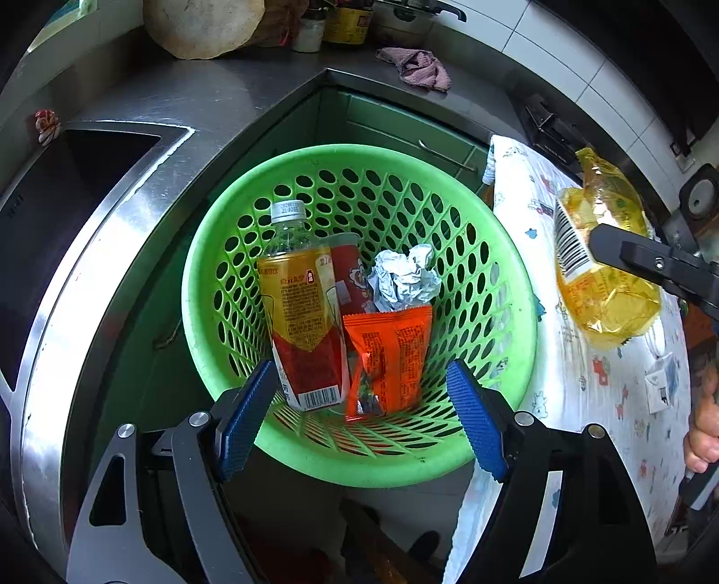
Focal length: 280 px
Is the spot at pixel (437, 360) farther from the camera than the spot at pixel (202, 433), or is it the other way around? the spot at pixel (437, 360)
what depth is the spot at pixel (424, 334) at 22.4 centimetres
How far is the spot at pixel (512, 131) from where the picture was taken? 45.3 centimetres
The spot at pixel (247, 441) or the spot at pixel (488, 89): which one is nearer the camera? the spot at pixel (247, 441)
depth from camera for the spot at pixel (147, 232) 17.8 centimetres
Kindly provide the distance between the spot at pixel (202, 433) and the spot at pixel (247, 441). 1.8 centimetres
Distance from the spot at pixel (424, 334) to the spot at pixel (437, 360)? 8.6 centimetres
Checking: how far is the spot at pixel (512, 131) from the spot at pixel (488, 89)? 27.8 centimetres
